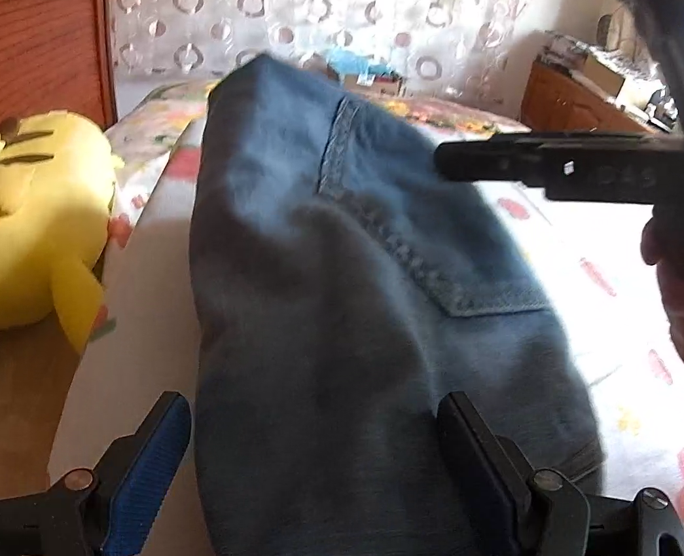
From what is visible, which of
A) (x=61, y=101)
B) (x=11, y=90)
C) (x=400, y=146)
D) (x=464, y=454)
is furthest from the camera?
(x=61, y=101)

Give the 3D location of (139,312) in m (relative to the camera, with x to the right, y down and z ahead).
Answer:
(-0.104, 0.017, 0.190)

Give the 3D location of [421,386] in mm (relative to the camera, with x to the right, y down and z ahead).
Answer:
(23, 31, 114)

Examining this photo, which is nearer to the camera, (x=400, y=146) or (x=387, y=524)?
(x=387, y=524)

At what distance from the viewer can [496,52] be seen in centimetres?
189.4

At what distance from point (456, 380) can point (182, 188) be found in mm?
239

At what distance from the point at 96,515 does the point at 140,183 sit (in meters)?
0.64

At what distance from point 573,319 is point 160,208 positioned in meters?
0.29

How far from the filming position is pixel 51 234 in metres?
0.36

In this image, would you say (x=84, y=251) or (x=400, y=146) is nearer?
(x=400, y=146)

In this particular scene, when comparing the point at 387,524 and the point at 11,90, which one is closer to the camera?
the point at 387,524

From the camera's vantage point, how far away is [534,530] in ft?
0.20

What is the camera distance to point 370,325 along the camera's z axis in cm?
12.4

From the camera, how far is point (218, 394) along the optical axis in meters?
0.11

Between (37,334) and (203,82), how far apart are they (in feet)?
3.90

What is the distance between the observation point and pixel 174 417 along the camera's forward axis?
96 millimetres

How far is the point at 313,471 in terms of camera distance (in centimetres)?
9.8

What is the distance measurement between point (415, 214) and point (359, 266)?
0.162 ft

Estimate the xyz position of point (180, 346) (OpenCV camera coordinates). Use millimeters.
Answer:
(-76, 32, 180)

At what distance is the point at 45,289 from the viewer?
0.36m

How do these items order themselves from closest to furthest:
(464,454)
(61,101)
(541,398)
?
(464,454), (541,398), (61,101)

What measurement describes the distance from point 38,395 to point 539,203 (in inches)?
22.09

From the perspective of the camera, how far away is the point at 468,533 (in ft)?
0.30
